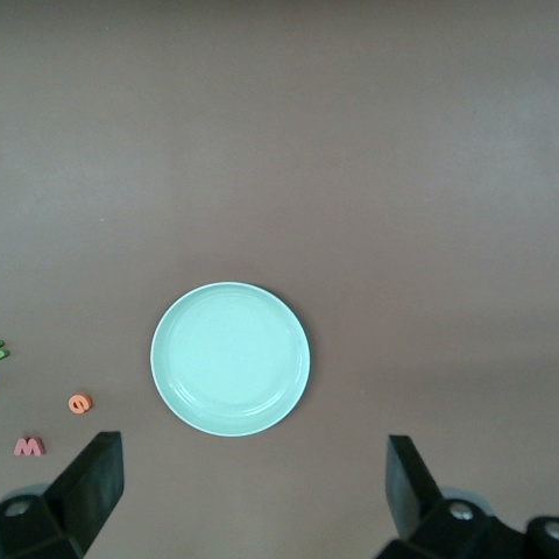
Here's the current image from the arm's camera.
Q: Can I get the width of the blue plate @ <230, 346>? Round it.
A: 20 centimetres
